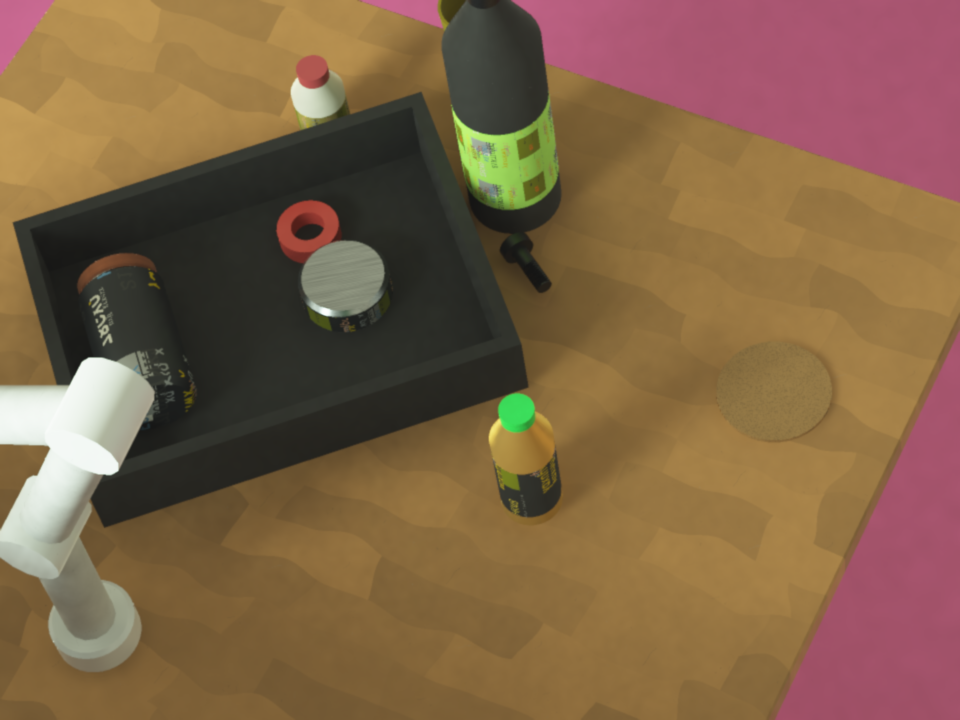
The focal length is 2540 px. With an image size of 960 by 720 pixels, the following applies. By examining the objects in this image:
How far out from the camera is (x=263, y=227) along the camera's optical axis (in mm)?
2416

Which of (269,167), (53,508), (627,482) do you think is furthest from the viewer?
(269,167)

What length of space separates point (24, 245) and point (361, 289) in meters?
0.32

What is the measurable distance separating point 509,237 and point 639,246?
0.12 meters

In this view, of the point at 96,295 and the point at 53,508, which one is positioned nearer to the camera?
the point at 53,508

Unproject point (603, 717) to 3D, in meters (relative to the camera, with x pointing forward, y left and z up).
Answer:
(2.122, -0.103, -0.298)

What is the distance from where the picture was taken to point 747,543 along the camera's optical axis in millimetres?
2193

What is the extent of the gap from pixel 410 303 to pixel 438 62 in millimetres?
284

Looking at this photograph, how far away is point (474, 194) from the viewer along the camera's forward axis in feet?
7.74

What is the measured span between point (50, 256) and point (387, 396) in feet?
1.26

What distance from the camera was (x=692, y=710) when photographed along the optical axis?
2.12m

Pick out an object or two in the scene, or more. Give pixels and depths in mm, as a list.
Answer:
- can [345, 285]: 2329 mm
- bottle [525, 462]: 2130 mm

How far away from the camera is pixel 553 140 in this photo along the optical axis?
2.32 metres

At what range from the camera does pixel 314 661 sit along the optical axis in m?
2.18

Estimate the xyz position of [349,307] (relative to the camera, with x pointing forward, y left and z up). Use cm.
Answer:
(231.6, 11.9, 4.8)

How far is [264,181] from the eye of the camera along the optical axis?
2405mm

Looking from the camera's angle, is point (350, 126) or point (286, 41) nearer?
point (350, 126)

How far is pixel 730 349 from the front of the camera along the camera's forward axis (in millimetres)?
2296
